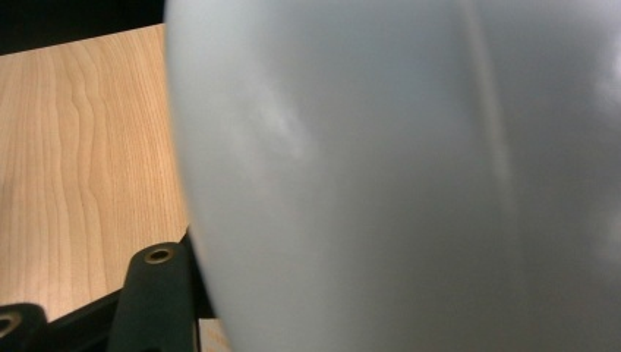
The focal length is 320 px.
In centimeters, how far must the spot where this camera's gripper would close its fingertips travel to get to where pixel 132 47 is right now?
40.9

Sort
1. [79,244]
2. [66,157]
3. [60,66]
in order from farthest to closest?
[60,66] → [66,157] → [79,244]

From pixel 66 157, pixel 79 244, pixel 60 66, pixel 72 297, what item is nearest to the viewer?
pixel 72 297

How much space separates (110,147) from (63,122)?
0.070m

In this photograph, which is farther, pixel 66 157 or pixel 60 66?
pixel 60 66

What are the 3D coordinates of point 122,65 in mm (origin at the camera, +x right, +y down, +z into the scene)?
(-225, -132, 379)

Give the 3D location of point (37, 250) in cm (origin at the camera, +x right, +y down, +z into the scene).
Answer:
(-20.6, 5.6, 23.9)

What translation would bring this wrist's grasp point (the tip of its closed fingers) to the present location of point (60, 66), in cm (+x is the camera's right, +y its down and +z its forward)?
(-30.7, -13.7, 26.6)

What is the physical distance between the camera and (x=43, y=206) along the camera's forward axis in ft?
0.860

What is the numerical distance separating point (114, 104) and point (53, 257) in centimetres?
17.0

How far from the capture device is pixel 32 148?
0.985 ft

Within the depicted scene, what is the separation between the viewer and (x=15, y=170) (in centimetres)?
28.5

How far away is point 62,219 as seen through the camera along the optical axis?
25.5 cm

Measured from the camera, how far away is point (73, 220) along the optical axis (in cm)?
25.4

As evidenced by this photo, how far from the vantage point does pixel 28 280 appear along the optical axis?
0.226 metres

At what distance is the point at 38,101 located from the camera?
1.115ft

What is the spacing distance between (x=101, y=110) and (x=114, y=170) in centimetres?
9.0

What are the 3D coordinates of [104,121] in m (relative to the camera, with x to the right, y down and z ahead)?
(-0.209, -0.056, 0.322)

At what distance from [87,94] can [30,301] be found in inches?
8.85

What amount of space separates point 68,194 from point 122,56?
205 mm

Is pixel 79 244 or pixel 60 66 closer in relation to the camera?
pixel 79 244

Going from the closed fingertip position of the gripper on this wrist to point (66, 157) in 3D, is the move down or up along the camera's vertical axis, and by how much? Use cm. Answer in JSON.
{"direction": "up", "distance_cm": 2.3}

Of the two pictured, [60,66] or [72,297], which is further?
[60,66]

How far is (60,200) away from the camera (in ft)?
0.871

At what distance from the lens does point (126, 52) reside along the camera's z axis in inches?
15.60

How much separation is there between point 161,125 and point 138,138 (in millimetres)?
25
